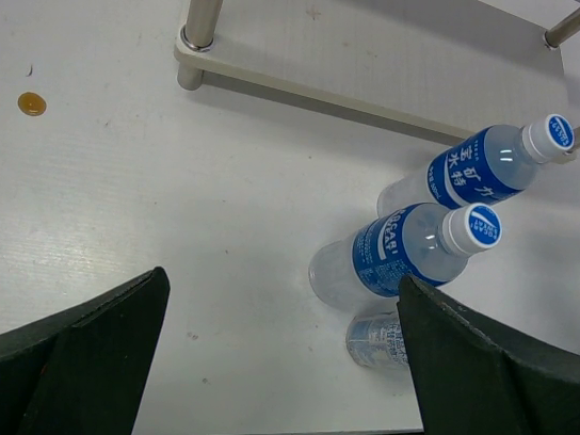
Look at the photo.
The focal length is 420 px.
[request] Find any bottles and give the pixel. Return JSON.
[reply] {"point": [406, 252]}
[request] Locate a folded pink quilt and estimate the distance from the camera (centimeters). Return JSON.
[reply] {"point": null, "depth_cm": null}
